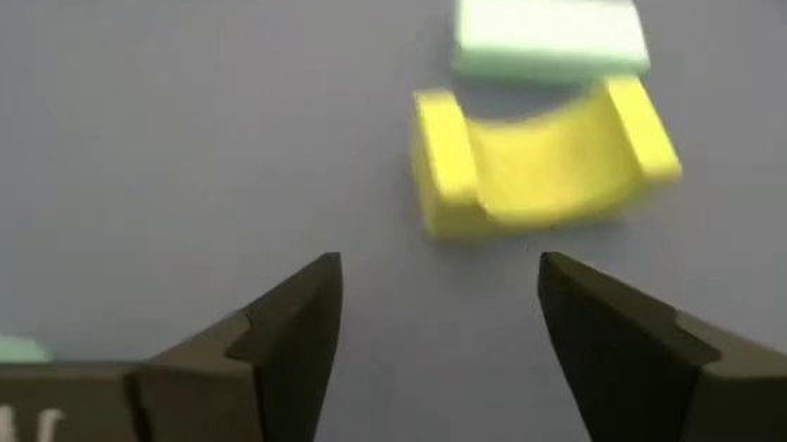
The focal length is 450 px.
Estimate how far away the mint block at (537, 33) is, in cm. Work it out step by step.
True size ~ 5.9 cm
Endpoints: (454, 27), (644, 41)
Apparent size = sqrt((644 - 454)**2 + (41 - 27)**2) = 191 px
Distance from the camera = focal length * true size / apparent size = 450 * 5.9 / 191 = 13.9 cm
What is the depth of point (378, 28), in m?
0.159
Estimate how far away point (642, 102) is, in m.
0.111
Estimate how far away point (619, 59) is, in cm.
13.9
